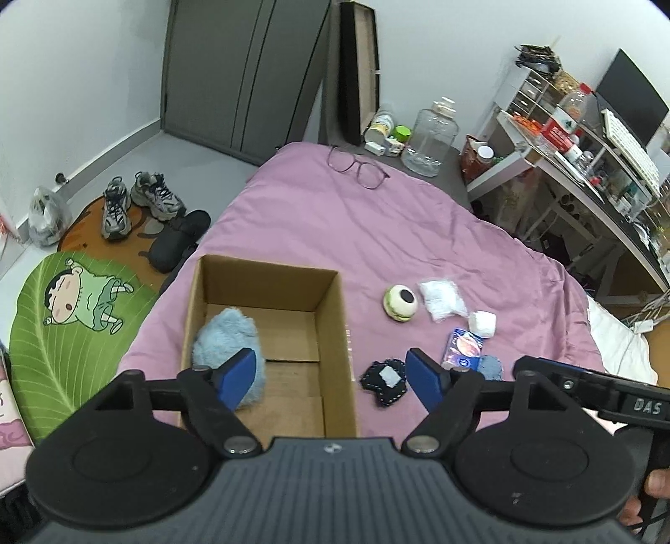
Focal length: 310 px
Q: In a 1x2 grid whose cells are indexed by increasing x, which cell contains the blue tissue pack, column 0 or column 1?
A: Column 1
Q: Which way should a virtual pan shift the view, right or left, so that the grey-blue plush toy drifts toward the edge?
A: Right
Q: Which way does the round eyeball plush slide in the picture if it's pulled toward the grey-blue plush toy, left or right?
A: Left
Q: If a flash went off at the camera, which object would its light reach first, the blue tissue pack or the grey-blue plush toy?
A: The grey-blue plush toy
